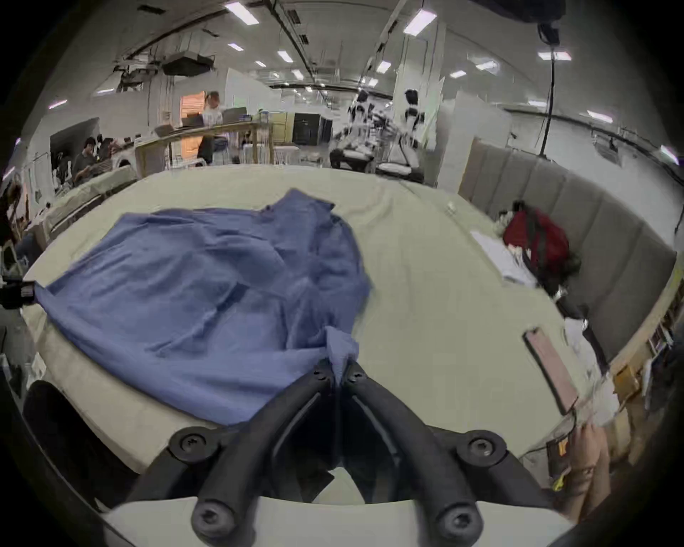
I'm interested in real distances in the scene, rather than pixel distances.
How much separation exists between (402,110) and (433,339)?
3126 mm

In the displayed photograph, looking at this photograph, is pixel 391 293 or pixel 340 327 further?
pixel 391 293

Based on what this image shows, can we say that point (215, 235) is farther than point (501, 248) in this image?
No

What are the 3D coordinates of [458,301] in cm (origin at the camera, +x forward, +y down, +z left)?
(28.5, 4.4, -18.4)

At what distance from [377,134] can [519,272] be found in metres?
3.653

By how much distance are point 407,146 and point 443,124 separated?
0.827 m

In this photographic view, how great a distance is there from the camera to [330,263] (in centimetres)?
29.7

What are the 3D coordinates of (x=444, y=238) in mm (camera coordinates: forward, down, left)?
(457, -87, -255)

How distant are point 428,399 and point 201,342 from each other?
23.9cm

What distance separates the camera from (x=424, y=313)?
25.9 centimetres

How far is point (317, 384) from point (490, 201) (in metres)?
1.021

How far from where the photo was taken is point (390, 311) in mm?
256

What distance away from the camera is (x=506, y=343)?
226mm

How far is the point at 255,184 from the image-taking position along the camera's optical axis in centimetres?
61.6

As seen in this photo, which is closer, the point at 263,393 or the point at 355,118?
the point at 263,393

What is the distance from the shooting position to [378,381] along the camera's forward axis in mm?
181

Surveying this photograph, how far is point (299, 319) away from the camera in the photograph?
200 millimetres

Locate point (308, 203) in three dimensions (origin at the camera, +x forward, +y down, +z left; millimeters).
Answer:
(413, -150, 72)

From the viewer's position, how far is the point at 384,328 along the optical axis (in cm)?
23.3

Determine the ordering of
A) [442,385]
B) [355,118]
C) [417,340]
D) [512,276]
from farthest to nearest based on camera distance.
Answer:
[355,118] → [512,276] → [417,340] → [442,385]

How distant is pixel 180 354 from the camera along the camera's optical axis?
0.140 m

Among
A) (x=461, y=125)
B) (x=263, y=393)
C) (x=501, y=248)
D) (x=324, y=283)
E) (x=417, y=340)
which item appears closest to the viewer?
(x=263, y=393)

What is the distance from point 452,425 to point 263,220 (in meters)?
0.443
